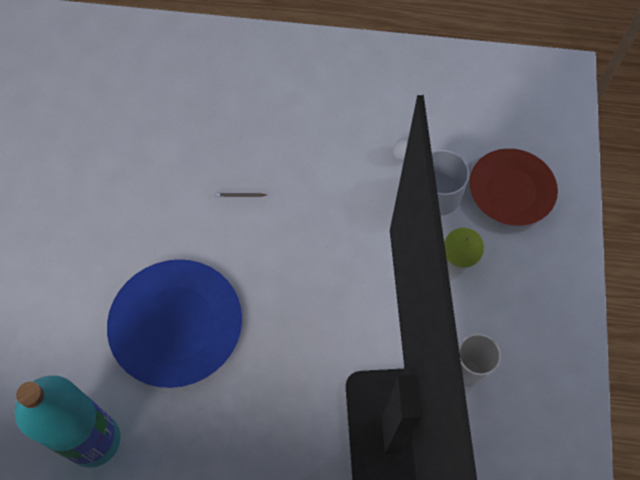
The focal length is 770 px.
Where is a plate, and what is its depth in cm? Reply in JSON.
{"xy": [174, 323], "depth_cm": 132.5}
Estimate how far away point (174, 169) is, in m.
1.457
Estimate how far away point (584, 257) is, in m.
1.386
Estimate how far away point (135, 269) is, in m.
1.371
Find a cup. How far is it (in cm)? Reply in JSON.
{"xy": [478, 358], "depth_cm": 127.7}
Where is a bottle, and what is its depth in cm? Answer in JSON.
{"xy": [66, 421], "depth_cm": 101.5}
